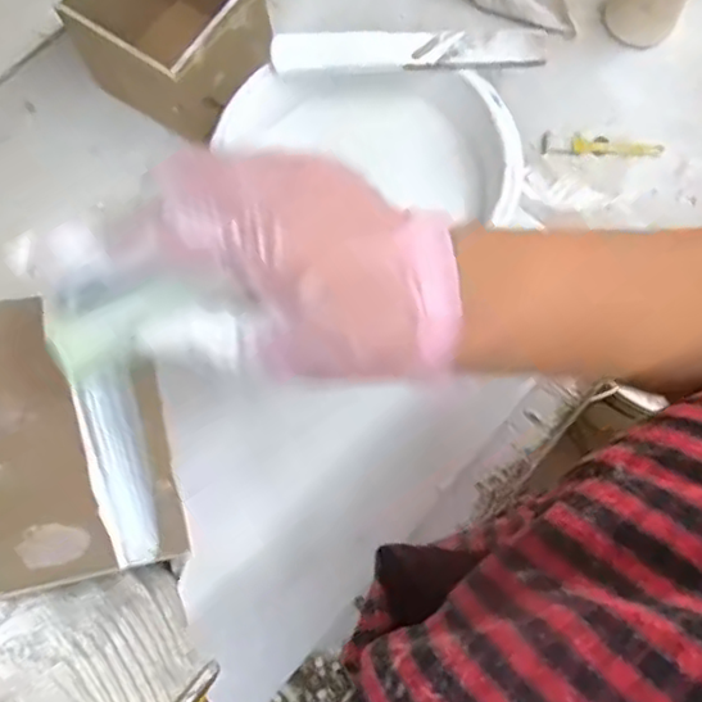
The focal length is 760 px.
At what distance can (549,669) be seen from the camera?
19.2 cm

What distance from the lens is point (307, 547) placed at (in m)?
0.565

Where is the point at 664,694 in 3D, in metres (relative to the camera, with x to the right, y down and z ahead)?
(0.071, 0.078, 0.170)

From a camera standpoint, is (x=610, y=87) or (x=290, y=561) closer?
(x=290, y=561)

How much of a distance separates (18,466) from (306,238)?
12.9 centimetres

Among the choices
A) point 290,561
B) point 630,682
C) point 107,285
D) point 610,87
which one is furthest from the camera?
point 610,87

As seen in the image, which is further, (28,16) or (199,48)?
(28,16)

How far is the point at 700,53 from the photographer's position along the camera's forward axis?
0.681 m

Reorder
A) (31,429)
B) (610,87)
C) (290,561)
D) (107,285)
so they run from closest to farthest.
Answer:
1. (107,285)
2. (31,429)
3. (290,561)
4. (610,87)

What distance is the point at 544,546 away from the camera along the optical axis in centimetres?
24.0

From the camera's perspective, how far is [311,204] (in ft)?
0.809

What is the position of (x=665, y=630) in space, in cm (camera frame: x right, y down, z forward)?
(7.3, 6.5, 17.4)

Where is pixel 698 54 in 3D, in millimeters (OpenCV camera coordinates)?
(317, -270, 681)

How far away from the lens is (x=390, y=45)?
1.875 ft

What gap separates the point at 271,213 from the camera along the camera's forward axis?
241 mm

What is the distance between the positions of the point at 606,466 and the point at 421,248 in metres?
0.096

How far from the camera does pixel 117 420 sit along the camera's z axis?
282mm

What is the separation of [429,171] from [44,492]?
0.425 meters

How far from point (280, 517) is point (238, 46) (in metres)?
0.366

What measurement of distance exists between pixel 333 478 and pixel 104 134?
385 mm

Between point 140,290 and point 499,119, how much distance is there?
37.8 centimetres

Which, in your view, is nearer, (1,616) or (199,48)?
(1,616)

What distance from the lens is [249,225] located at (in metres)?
0.240
